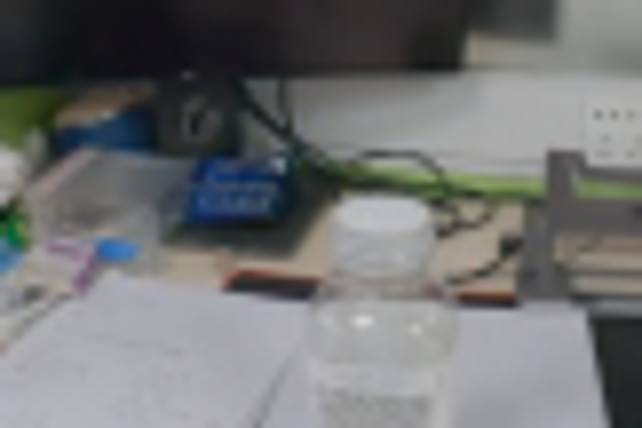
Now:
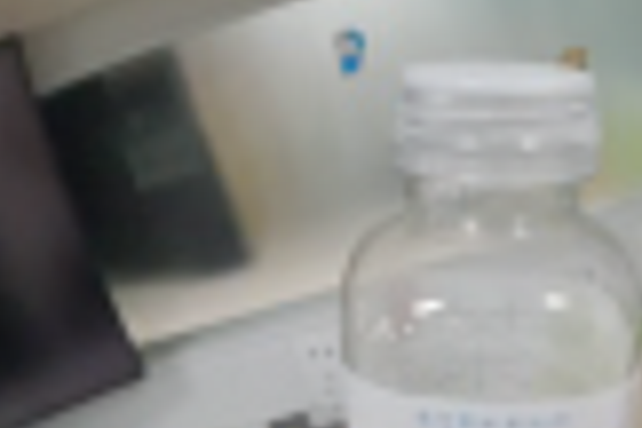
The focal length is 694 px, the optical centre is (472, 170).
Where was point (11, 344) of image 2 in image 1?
out of view
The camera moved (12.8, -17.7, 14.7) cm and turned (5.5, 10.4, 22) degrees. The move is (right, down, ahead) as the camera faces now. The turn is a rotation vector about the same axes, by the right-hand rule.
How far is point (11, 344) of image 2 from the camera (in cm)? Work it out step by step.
Same point in image 1: out of view, so can't triangulate
Depth by eye: about 47.2 cm
